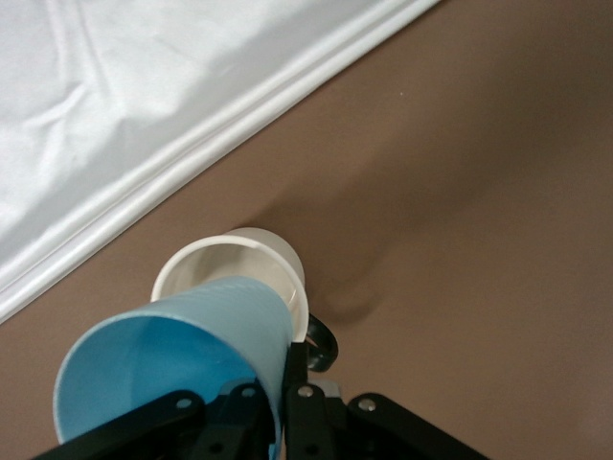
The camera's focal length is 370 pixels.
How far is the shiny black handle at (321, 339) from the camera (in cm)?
27.2
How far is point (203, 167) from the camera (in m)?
0.287
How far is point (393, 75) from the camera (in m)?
0.280
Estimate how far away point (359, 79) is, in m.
0.281
